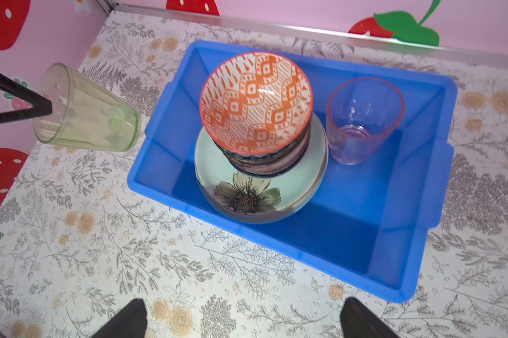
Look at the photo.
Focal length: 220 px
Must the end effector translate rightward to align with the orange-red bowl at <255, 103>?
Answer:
Yes.
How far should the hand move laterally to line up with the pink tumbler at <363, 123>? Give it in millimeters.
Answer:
181 mm right.
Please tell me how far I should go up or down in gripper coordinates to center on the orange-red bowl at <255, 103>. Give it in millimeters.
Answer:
54 mm up.
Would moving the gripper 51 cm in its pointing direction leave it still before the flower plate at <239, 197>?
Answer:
No.
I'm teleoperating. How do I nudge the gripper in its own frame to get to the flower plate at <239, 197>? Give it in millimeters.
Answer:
3 mm left / 70 mm down / 225 mm forward.
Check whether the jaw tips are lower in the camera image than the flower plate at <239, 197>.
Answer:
Yes.
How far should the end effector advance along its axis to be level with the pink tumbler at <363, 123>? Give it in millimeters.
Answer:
~264 mm.
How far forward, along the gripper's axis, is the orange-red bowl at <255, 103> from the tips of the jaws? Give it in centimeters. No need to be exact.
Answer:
~23 cm.
